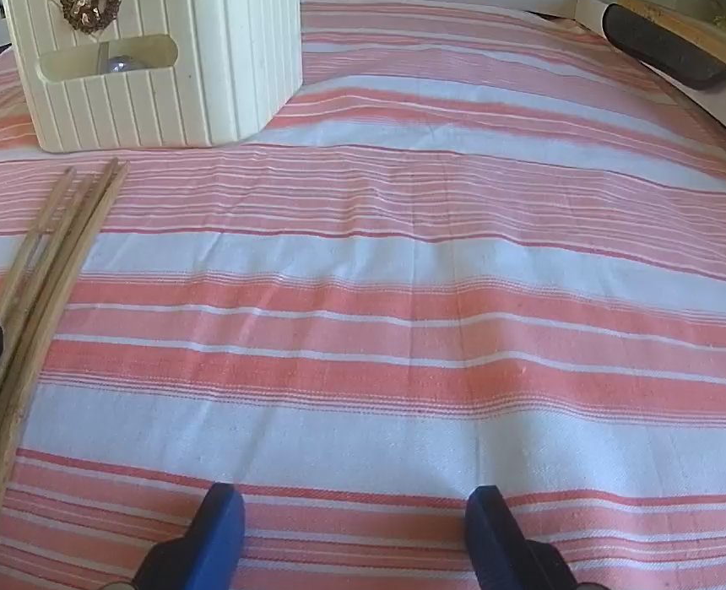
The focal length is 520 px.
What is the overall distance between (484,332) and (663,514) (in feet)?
0.263

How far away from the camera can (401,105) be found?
1.010 ft

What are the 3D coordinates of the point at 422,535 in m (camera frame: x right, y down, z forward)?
(0.015, 0.057, 0.114)

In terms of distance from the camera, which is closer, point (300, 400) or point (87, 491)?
point (87, 491)

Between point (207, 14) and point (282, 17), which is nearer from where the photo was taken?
point (207, 14)

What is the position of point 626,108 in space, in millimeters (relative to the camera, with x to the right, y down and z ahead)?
(206, -153, 354)

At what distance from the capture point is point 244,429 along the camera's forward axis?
13.5 centimetres

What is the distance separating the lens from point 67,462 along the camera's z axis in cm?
12.3

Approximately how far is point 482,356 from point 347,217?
3.47 inches

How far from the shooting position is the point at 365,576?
10.5 cm

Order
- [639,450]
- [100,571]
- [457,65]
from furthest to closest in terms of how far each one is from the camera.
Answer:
[457,65]
[639,450]
[100,571]

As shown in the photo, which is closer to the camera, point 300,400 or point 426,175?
point 300,400

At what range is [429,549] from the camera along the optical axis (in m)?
0.111

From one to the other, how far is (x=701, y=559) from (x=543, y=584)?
7.2 centimetres

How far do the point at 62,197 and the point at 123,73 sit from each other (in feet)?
0.246

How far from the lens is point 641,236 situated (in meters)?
0.214

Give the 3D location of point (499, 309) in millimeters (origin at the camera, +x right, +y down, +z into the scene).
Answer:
(46, 4, 172)

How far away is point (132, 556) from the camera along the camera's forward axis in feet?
0.343

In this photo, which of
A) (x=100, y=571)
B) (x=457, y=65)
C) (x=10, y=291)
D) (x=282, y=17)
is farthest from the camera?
(x=457, y=65)

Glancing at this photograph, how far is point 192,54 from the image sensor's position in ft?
0.752

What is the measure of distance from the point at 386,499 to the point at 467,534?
0.023 metres

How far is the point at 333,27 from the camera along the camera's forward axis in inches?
19.29

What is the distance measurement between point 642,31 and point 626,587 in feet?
1.839
